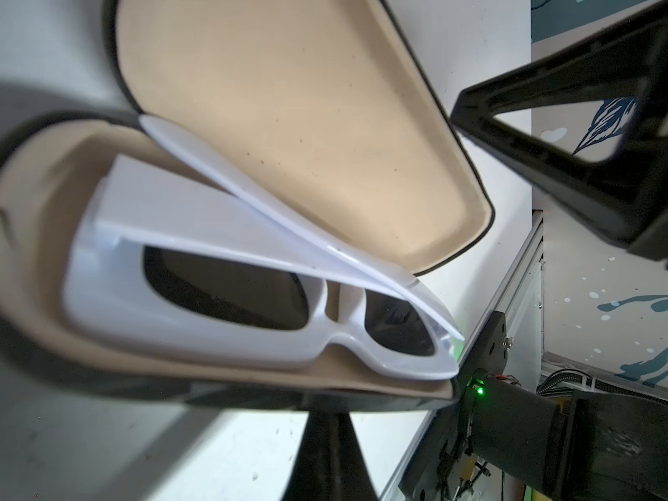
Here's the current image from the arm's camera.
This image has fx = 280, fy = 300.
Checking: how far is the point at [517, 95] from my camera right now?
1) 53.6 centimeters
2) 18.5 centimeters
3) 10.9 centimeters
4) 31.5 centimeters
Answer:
3) 10.9 centimeters
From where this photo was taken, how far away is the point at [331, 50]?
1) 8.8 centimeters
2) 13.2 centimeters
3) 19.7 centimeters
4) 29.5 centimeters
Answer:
1) 8.8 centimeters
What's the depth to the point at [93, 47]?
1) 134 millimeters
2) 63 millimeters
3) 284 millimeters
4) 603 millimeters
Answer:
2) 63 millimeters
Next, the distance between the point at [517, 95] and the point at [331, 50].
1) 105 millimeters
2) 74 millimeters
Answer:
2) 74 millimeters
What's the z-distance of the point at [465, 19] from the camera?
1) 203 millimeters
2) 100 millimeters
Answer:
1) 203 millimeters
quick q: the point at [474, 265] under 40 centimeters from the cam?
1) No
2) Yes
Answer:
2) Yes
